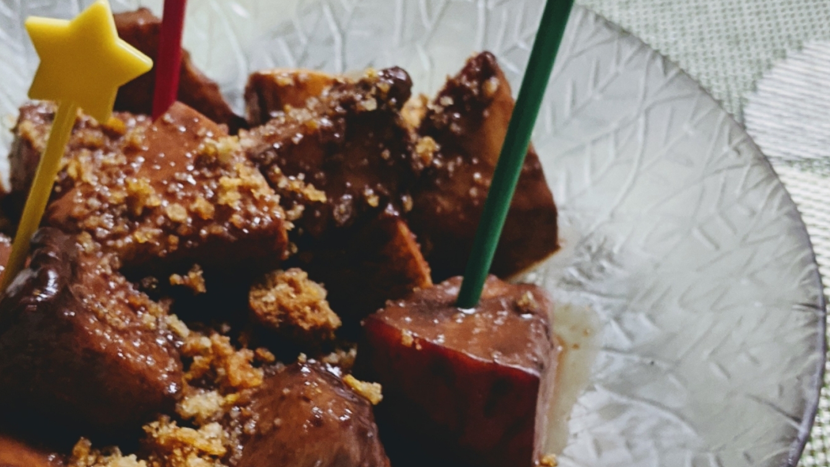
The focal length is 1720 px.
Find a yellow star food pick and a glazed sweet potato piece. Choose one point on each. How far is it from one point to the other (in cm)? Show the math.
Yellow star food pick: at (72, 88), depth ≈ 22.5 cm
Glazed sweet potato piece: at (157, 192), depth ≈ 24.4 cm
Offset in the image plane ≈ 1.5 cm
Depth offset = 24.4 - 22.5 = 1.9 cm
Straight-line distance = √(offset in the image plane² + depth offset²) = √(1.5² + 1.9²) = 2.4 cm
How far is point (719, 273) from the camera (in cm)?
27.0
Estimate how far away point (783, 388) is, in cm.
24.8
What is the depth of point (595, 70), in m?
0.302
